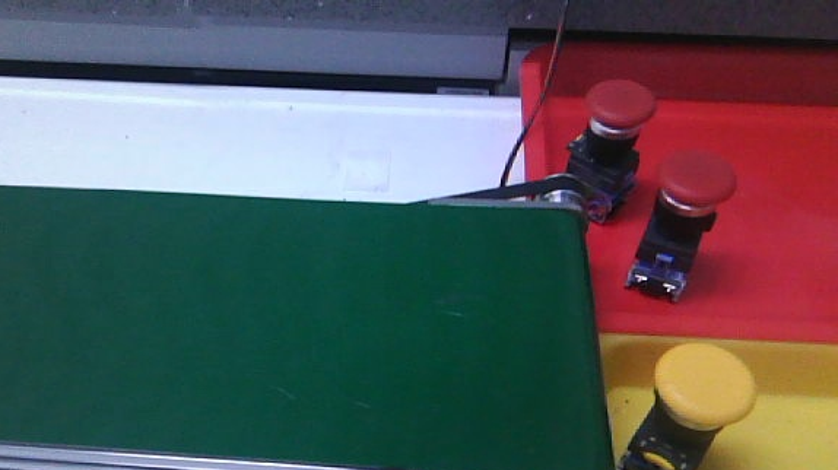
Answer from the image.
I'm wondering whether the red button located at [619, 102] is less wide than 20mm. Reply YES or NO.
NO
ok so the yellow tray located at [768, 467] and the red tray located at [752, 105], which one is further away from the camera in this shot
The red tray, it's more distant.
